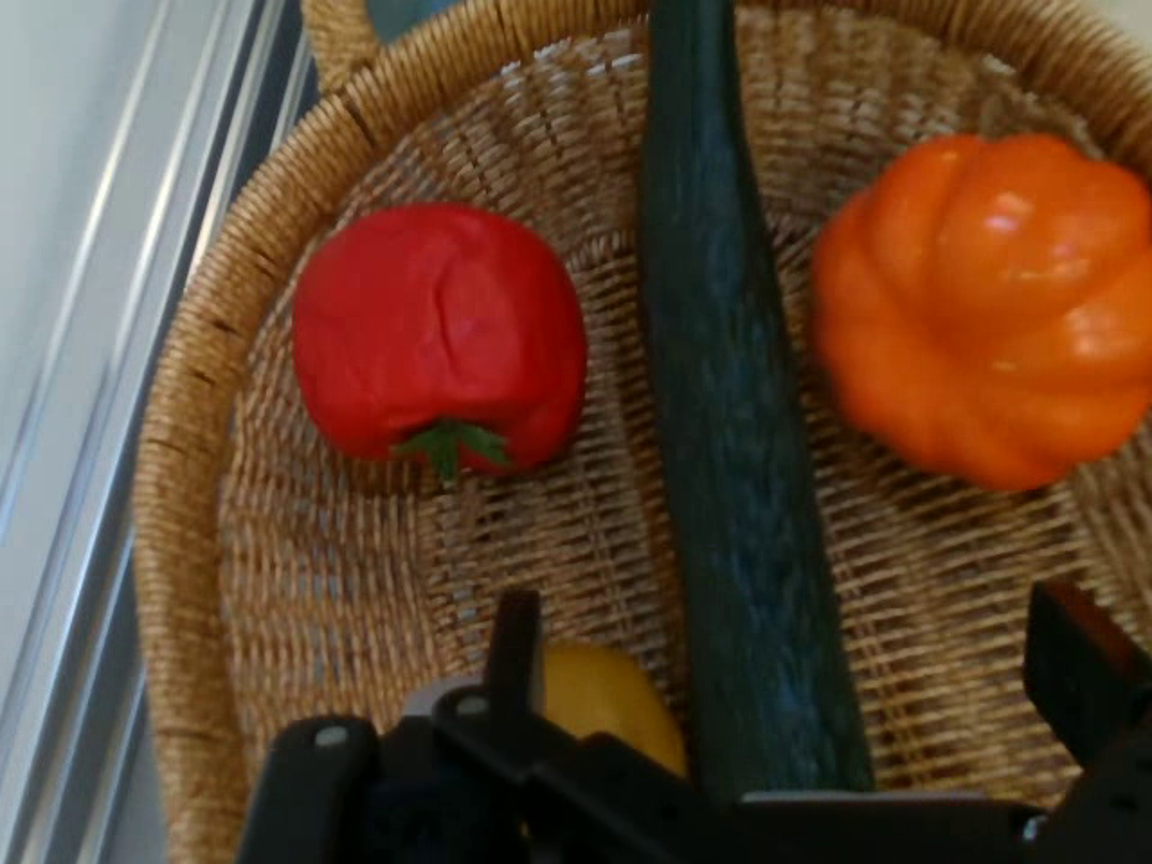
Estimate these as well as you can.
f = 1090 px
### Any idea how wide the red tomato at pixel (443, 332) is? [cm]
It's about 7.5 cm across.

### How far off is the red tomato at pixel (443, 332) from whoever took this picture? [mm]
It's roughly 265 mm from the lens.

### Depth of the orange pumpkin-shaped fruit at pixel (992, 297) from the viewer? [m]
0.225 m or so.

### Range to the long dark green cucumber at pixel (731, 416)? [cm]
Depth: 24.9 cm.

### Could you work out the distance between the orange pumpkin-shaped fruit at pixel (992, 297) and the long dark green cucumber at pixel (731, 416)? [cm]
Just about 6.0 cm.

